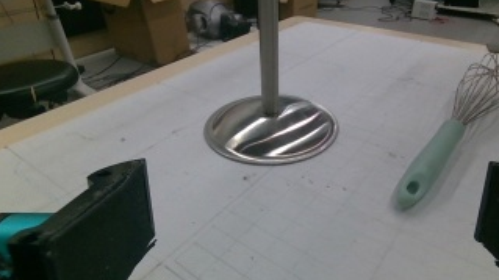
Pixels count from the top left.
(1) Tell me if the pale green handle at pixel (426, 166) would slide into a 1 cm opening without touching the sides. (yes/no)
Solution: No.
(2) what depth is the whisk at pixel (485, 86) at
Report lengths in cm. Just the number.
Solution: 46.5
(3) what is distance of the pale green handle at pixel (426, 166) to the camera
Report lengths in cm. Just the number.
Solution: 28.3
